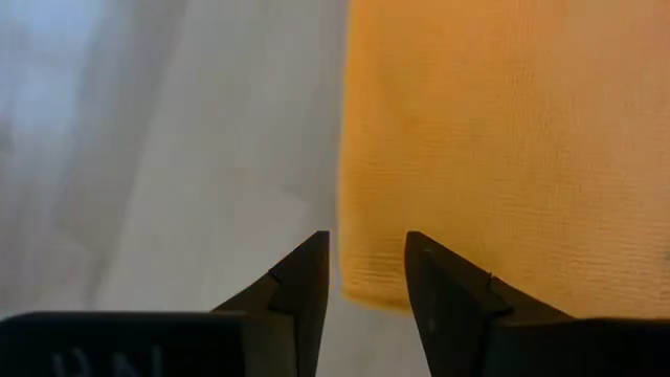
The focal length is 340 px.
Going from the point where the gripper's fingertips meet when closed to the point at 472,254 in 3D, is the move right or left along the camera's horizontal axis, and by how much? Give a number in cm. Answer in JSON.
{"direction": "right", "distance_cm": 3.9}

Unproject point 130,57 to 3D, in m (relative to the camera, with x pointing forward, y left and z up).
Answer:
(0.167, 0.103, 0.067)

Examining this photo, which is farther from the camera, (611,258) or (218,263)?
(218,263)

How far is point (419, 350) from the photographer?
0.135 meters

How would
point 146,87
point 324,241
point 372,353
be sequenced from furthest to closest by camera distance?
point 146,87
point 372,353
point 324,241

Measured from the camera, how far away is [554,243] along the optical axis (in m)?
0.116

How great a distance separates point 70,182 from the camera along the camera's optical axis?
189mm

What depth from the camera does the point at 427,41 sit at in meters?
0.122

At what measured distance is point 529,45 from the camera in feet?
0.372

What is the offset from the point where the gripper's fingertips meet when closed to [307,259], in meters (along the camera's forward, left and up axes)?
(-0.026, 0.018, 0.003)

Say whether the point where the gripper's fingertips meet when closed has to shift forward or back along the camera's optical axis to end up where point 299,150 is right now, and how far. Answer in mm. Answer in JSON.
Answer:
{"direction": "forward", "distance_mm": 34}

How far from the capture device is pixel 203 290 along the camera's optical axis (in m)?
0.166

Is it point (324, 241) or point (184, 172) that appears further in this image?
point (184, 172)

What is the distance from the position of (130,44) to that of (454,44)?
0.503 ft

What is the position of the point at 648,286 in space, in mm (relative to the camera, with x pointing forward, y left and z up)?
(108, -100, -31)

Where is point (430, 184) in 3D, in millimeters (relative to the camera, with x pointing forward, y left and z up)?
(125, -34, 3)

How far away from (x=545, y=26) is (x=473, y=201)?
0.063 m

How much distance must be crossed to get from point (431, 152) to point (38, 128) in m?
0.220

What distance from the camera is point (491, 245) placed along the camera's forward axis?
121mm

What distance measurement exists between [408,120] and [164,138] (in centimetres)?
11.8

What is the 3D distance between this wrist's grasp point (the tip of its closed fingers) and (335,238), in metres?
0.034

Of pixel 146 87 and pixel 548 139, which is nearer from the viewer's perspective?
pixel 548 139

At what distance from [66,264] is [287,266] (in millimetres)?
189

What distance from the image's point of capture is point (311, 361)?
74 millimetres

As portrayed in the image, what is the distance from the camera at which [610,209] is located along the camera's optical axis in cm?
11.0

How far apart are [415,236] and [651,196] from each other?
78 mm

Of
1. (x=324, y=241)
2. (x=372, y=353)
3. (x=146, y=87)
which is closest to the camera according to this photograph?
(x=324, y=241)
